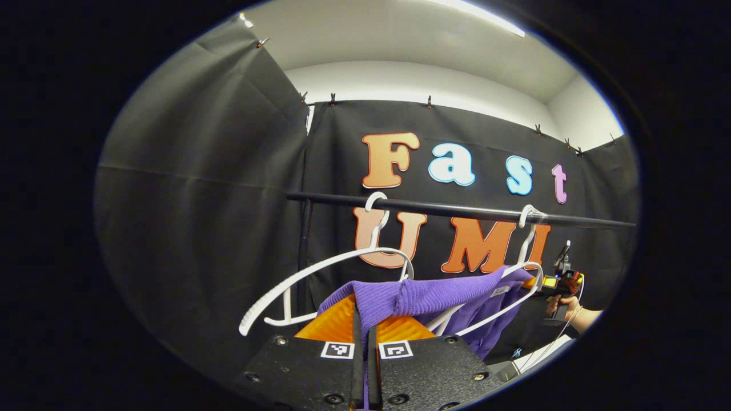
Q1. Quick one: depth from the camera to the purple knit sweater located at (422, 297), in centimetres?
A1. About 10.7 cm

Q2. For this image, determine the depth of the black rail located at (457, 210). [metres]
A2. About 0.213 m

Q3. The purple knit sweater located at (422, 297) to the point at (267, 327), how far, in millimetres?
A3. About 743 mm

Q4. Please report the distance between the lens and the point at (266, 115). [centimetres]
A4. About 54.3 cm

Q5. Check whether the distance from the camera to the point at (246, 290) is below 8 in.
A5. No

